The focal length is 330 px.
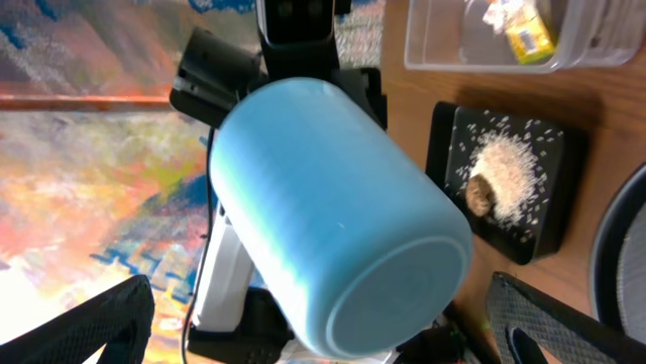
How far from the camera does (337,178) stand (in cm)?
9.3

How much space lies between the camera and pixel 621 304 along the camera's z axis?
335 millimetres

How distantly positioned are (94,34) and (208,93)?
0.754 meters

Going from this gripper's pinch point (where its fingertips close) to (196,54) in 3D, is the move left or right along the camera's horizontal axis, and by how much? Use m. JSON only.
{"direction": "left", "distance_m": 0.094}

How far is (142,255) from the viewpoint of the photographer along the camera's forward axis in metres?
1.029

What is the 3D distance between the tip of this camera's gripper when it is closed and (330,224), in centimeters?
2.6

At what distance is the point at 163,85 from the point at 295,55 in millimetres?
788

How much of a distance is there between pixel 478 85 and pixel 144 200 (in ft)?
3.014

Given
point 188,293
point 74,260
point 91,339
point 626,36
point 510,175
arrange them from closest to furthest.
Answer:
point 91,339 → point 626,36 → point 510,175 → point 74,260 → point 188,293

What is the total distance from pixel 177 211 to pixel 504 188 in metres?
0.883

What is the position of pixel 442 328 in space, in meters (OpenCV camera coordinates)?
(0.228, 0.274, 0.605)

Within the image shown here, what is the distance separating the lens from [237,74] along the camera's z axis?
260 mm

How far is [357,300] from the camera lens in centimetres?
8.1

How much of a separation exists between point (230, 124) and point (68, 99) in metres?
0.949

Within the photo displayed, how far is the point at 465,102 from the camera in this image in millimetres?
568

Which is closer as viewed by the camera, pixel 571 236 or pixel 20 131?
pixel 571 236

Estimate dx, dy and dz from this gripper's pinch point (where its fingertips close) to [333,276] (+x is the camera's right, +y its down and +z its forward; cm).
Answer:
(0.3, -1.2, -1.7)

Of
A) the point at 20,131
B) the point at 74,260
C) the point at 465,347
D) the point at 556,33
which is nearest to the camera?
the point at 556,33

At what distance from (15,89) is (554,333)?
111.0 cm

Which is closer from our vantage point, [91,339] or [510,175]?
[91,339]

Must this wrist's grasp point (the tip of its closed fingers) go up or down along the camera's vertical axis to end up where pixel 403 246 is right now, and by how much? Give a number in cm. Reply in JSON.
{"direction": "up", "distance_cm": 1.9}

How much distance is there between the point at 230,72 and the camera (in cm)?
25.8

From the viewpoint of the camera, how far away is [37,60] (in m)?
0.784

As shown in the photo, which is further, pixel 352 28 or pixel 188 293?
pixel 188 293

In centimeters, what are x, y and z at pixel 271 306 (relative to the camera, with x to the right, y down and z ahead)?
(-6.7, 17.2, 44.4)

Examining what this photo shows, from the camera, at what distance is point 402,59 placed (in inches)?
31.16

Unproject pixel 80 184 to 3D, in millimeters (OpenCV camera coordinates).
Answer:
(-674, 12, 913)
